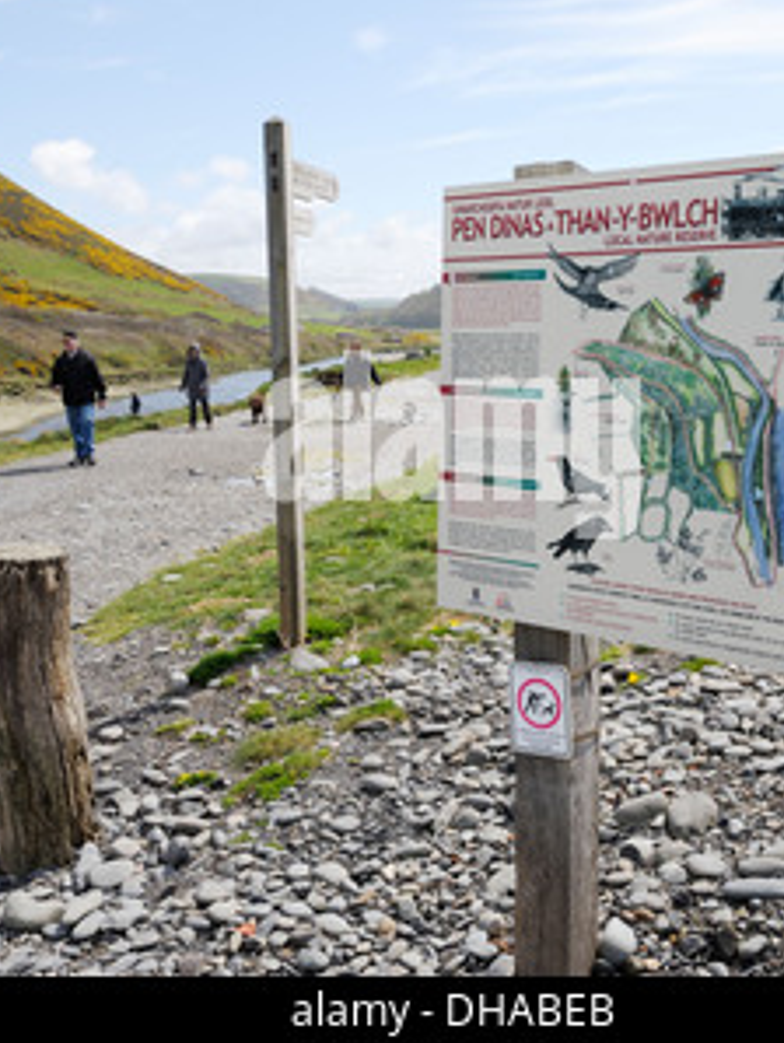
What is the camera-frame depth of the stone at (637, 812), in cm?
556.6
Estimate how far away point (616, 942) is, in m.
4.535
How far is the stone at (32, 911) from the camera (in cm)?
529.7
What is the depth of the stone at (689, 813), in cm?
544.3
